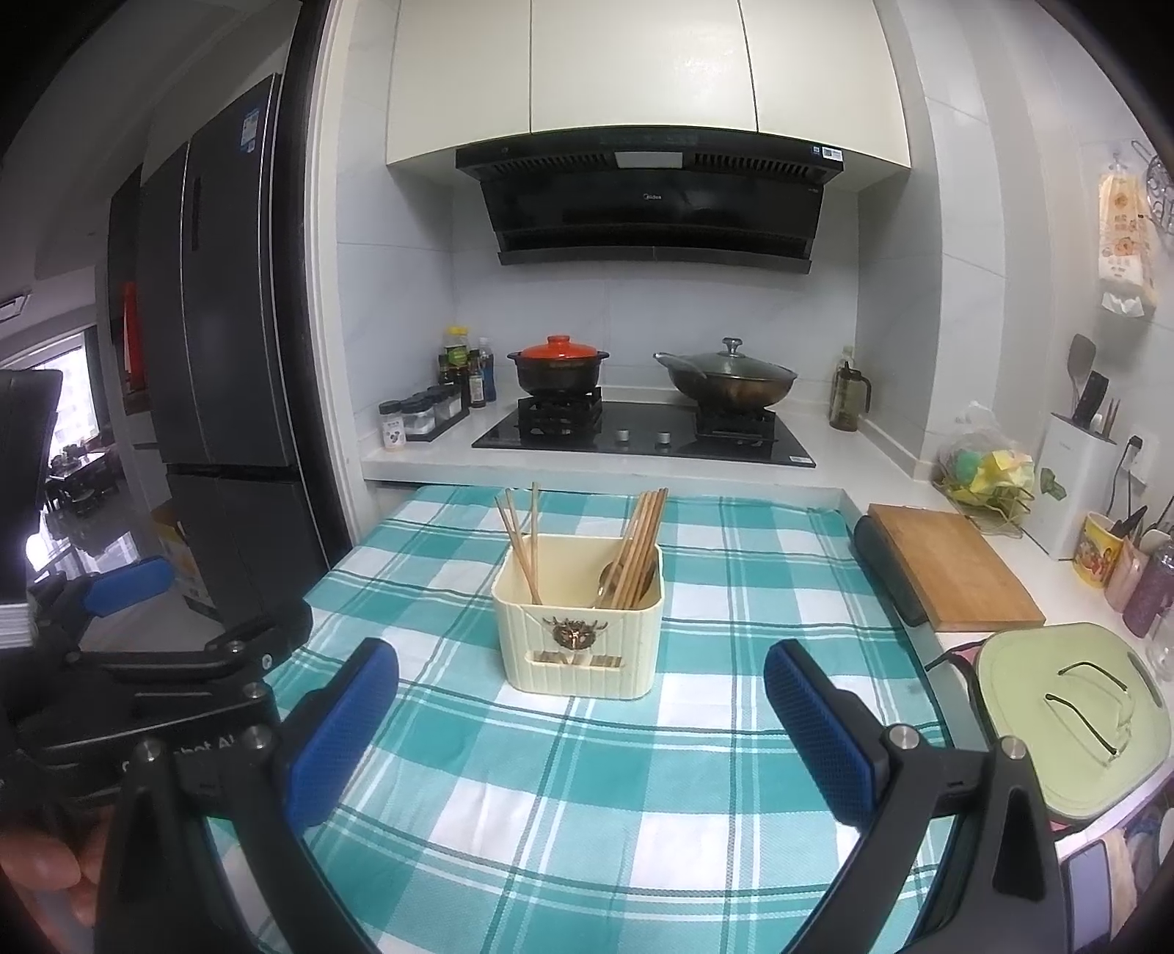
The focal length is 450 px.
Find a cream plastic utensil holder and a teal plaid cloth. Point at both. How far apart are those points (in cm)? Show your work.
Cream plastic utensil holder: at (617, 667), depth ~ 42.1 cm
Teal plaid cloth: at (499, 816), depth ~ 31.7 cm
Gap across the image ~ 15.2 cm
Depth gap = 42.1 - 31.7 = 10.4 cm
Straight-line distance = sqrt(gap across the image**2 + depth gap**2) = sqrt(15.2**2 + 10.4**2) = 18.4 cm
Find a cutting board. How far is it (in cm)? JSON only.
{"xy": [952, 584], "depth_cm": 43.7}
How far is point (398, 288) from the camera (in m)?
0.993
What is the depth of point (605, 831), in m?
0.306
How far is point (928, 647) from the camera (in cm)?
39.8
